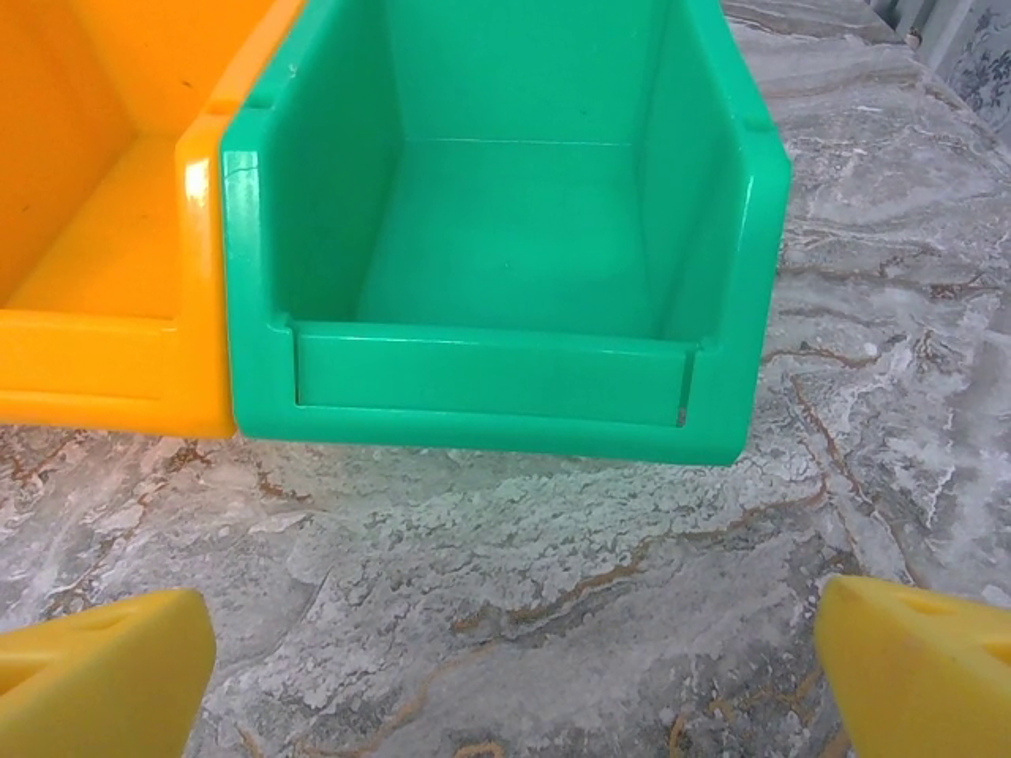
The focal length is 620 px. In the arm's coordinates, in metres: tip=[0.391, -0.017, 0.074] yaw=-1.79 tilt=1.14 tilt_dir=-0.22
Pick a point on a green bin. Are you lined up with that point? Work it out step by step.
Green bin: pixel (492, 387)
Going straight down, the gripper lands at: (516, 702)
Gap right in the picture ≈ -0.005 m
Gap up in the picture ≈ 0.057 m
Picture right, in the arm's axes = (cos(yaw), sin(yaw)) = (cos(-1.79), sin(-1.79)) = (-0.217, -0.976)
Picture up, in the arm's axes = (-sin(yaw), cos(yaw)) = (0.976, -0.217)
Move = gap right * picture right + gap up * picture up = -0.005 * (-0.217, -0.976) + 0.057 * (0.976, -0.217) = (0.057, -0.007) m
New position = tip + move = (0.391, -0.017) + (0.057, -0.007) = (0.448, -0.024) m
Length of the move = sqrt(0.057^2 + (-0.007)^2) = 0.057 m
Lined up (within 0.02 m)? 0.057 >= 0.02, so no
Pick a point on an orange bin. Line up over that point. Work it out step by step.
Orange bin: pixel (95, 371)
Going straight down, the gripper lands at: (516, 702)
Gap right in the picture ≈ -0.099 m
Gap up in the picture ≈ 0.064 m
Picture right, in the arm's axes = (cos(yaw), sin(yaw)) = (cos(-1.79), sin(-1.79)) = (-0.217, -0.976)
Picture up, in the arm's axes = (-sin(yaw), cos(yaw)) = (0.976, -0.217)
Move = gap right * picture right + gap up * picture up = -0.099 * (-0.217, -0.976) + 0.064 * (0.976, -0.217) = (0.084, 0.083) m
New position = tip + move = (0.391, -0.017) + (0.084, 0.083) = (0.475, 0.066) m
Length of the move = sqrt(0.084^2 + 0.083^2) = 0.118 m
Lined up already (within 0.02 m)? 0.118 >= 0.02, so no
